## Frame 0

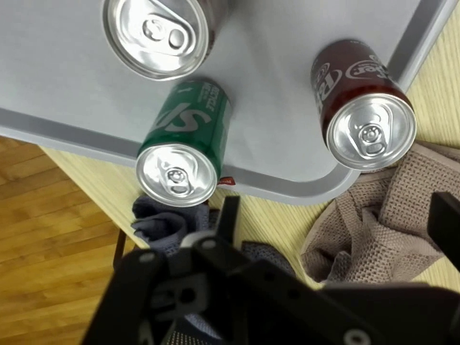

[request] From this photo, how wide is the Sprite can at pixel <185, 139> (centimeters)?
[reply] 5.2 centimetres
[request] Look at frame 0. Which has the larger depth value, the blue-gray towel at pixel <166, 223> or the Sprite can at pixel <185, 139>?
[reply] The blue-gray towel
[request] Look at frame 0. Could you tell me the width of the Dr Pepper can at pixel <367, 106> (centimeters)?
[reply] 5.1 centimetres
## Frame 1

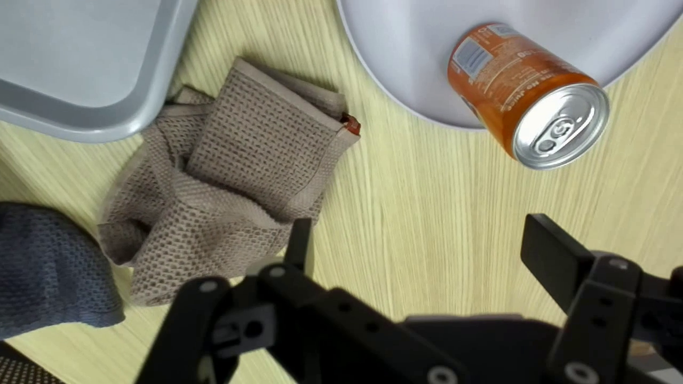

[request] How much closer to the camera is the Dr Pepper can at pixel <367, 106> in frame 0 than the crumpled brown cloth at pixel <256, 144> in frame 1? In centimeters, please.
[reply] 6.3 centimetres
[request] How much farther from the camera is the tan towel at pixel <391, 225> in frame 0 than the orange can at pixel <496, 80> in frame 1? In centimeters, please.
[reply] 10.5 centimetres
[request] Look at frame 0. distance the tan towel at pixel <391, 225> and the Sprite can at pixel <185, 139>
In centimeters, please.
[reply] 21.5 centimetres
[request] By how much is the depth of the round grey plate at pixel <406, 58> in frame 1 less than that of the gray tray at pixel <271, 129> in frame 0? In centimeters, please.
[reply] 5.0 centimetres
